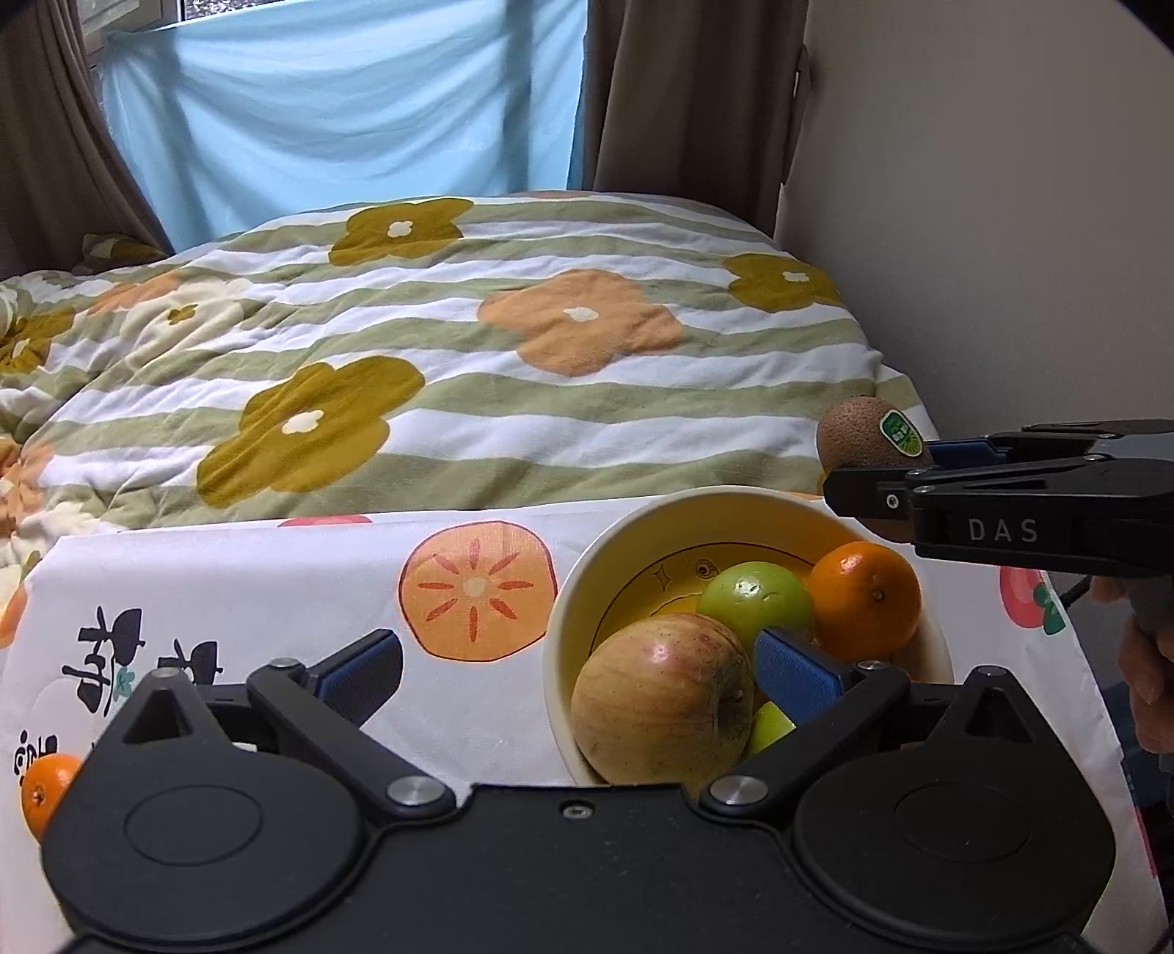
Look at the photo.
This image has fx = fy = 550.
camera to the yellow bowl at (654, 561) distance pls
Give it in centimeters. approx. 27.9 cm
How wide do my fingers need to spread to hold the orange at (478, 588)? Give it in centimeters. approx. 8.1 cm
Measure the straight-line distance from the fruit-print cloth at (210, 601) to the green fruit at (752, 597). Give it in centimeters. approx. 28.3 cm
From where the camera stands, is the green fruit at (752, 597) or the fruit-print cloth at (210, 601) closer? the green fruit
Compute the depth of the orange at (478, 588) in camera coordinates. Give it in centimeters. approx. 27.6 cm
